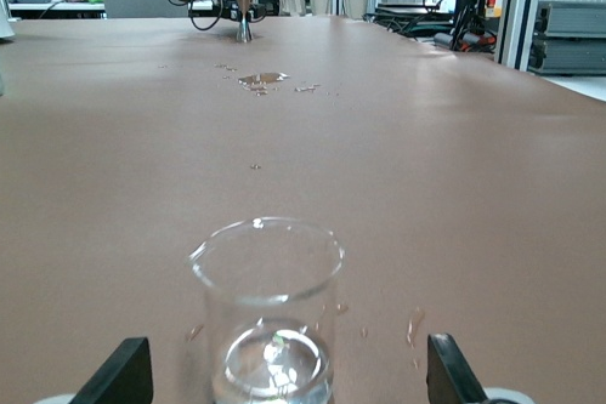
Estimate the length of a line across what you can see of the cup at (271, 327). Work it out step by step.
Physical size ≈ 5.7 cm
Edges: (207, 339), (334, 316)
Size in the image = √((334 - 207)² + (339 - 316)²) = 129 px
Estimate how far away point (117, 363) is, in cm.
12.9
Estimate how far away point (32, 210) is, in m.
0.306
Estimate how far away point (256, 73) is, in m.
0.746
